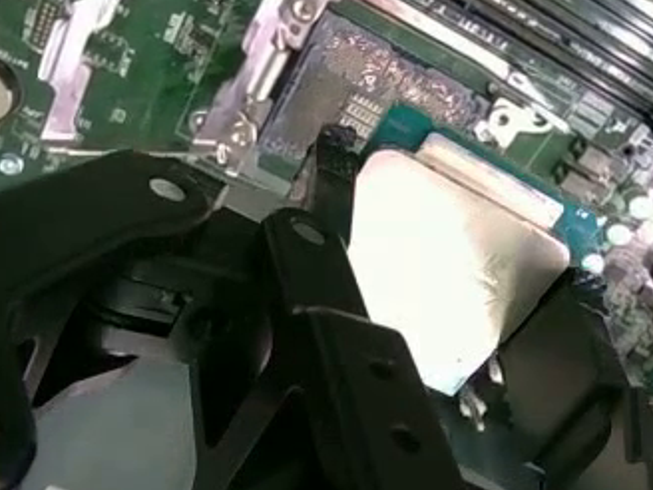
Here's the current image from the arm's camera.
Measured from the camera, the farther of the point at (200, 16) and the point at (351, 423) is the point at (200, 16).
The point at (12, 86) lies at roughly 260mm from the camera.
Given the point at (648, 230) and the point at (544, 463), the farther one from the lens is the point at (648, 230).
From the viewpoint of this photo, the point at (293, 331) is 91mm away.
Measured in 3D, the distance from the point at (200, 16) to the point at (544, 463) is 175mm.
